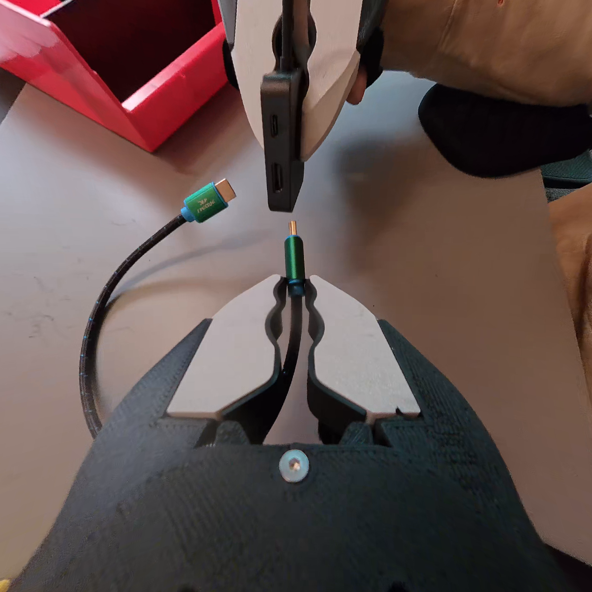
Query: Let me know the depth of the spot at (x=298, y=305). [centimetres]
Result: I'd estimate 13.6 centimetres.
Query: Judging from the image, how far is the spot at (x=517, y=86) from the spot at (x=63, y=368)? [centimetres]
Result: The distance is about 45.5 centimetres.
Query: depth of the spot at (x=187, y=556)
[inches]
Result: Close to 1.5 inches.
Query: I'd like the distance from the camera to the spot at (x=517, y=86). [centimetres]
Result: The camera is 22.7 centimetres from the spot at (x=517, y=86).
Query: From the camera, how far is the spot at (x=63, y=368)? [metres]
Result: Approximately 0.190 metres.
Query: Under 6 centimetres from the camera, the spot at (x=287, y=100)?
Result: No
